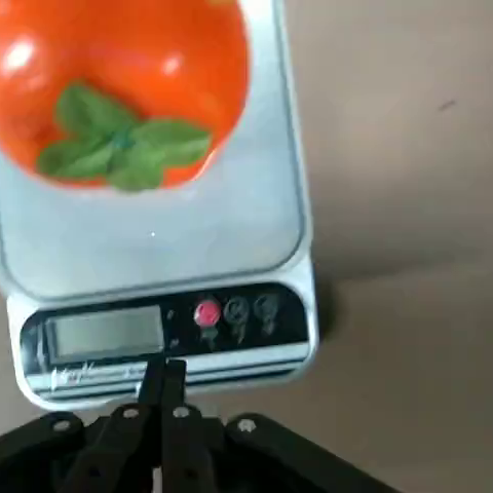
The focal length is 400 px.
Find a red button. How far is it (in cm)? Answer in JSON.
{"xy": [209, 313], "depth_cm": 19.7}
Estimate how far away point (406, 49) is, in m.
0.213
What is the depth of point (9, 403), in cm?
21.1
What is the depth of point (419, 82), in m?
0.214
